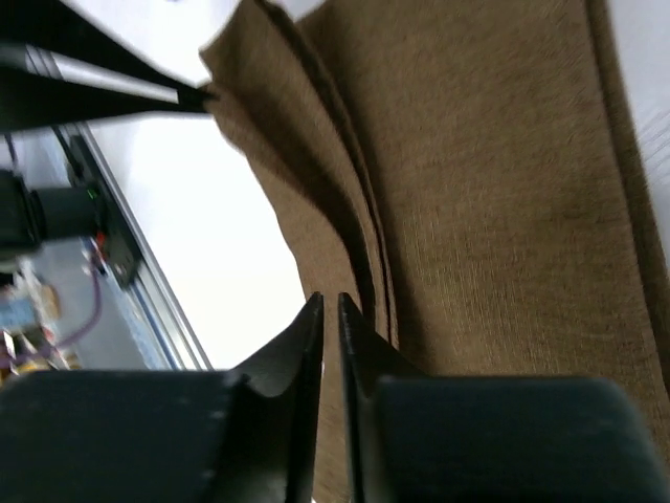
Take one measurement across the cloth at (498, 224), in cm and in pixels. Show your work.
Real size ≈ 17.1 cm
Opposite edges: (292, 251), (649, 206)
Apparent size = √((649 − 292)² + (251 − 206)²) = 360 px
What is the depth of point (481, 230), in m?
0.17
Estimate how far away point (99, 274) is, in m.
0.52
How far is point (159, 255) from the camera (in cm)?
40.1
